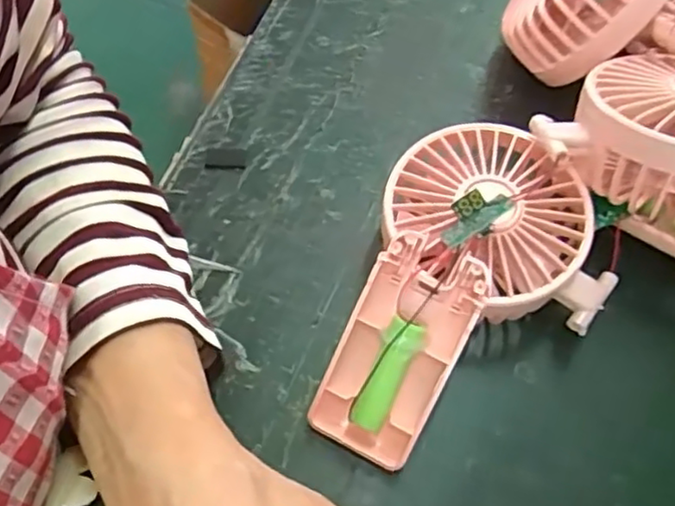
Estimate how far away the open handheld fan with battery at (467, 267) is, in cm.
28.6
